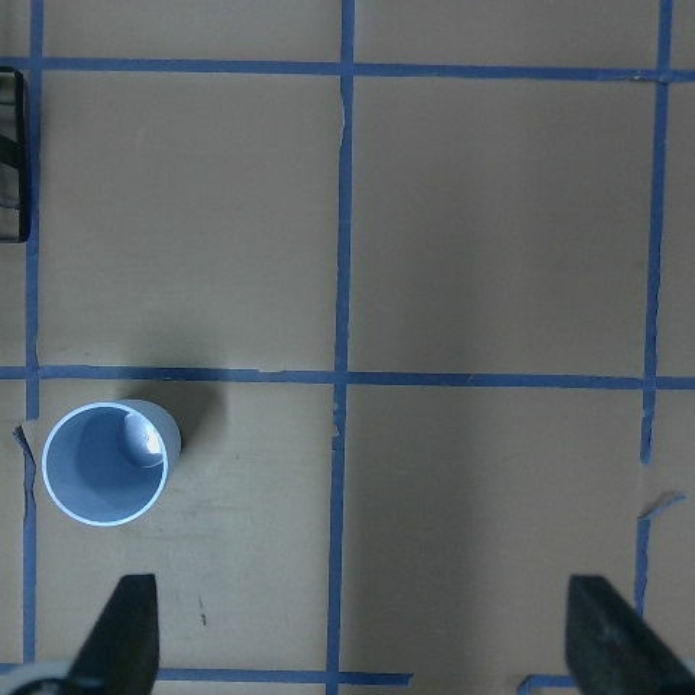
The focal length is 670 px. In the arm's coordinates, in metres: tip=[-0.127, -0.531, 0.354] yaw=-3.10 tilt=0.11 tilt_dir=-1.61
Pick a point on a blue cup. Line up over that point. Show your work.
Blue cup: at (113, 449)
Spot straight below the gripper: (321, 420)
Offset right in the image ≈ -0.162 m
Offset up in the image ≈ -0.019 m
Image right, in the arm's axes = (cos(yaw), sin(yaw)) = (cos(-3.10), sin(-3.10)) = (-0.999, -0.042)
Image up, in the arm's axes = (-sin(yaw), cos(yaw)) = (0.042, -0.999)
Move = offset right × image right + offset up × image up = -0.162 × (-0.999, -0.042) + (-0.019) × (0.042, -0.999) = (0.161, 0.026) m
Goal = tip + move = (-0.127, -0.531) + (0.161, 0.026) = (0.034, -0.505) m
Distance to move = √(0.161² + 0.026²) = 0.163 m
Lined up to begin with (within 0.02 m)? 0.163 ≥ 0.02, so no
